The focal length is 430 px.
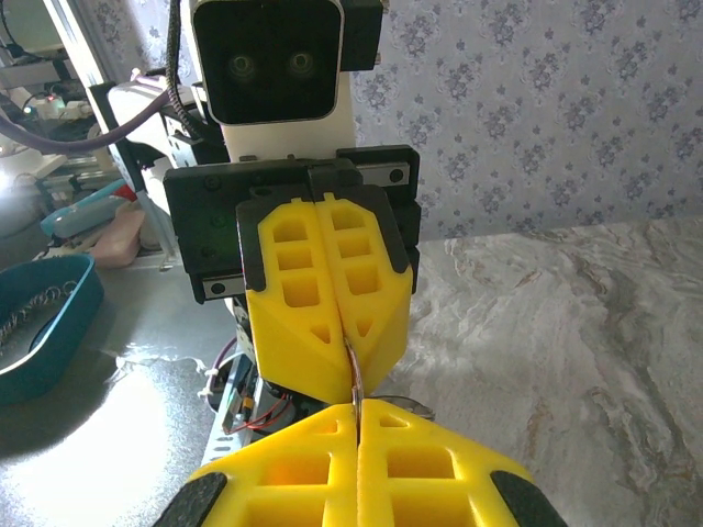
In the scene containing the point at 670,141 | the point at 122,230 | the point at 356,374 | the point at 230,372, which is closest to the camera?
the point at 356,374

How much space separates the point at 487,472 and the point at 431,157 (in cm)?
64.2

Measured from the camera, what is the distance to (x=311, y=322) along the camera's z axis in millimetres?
118

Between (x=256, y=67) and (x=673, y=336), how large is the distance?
54.0cm

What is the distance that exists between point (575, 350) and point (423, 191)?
33.8 cm

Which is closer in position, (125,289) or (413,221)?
(413,221)

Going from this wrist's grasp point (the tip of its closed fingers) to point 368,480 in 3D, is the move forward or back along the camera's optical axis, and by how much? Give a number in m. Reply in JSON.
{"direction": "back", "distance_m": 0.032}

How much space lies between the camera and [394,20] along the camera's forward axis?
55.4 centimetres

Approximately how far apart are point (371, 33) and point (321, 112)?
3.1 centimetres

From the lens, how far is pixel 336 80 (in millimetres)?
145

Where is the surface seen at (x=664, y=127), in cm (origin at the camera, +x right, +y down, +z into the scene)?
(46.4, -20.3, 63.3)

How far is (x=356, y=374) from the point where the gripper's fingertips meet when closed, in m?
0.017

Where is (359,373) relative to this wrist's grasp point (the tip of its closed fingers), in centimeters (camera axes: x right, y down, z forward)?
(0.1, -0.7, 1.6)

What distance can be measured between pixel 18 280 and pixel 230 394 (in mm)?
433

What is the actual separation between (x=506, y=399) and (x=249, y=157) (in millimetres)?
384

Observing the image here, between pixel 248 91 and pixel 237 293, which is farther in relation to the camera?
pixel 237 293

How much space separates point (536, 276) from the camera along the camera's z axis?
0.588m

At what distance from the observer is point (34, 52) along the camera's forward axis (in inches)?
26.56

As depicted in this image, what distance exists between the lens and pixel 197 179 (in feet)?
0.499

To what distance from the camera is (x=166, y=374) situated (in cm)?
52.7

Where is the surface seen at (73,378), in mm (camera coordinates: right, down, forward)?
(-357, 146, 541)

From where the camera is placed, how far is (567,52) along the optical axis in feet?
1.882

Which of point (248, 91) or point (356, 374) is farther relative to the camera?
point (248, 91)

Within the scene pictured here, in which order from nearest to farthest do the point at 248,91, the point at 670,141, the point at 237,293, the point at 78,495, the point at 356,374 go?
the point at 356,374 → the point at 248,91 → the point at 237,293 → the point at 78,495 → the point at 670,141

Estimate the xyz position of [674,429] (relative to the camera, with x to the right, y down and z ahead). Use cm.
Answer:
(29.8, 15.4, 39.3)

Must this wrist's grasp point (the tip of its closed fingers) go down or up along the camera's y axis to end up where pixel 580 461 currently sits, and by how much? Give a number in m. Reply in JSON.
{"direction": "down", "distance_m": 0.142}

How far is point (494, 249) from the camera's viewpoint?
0.648m
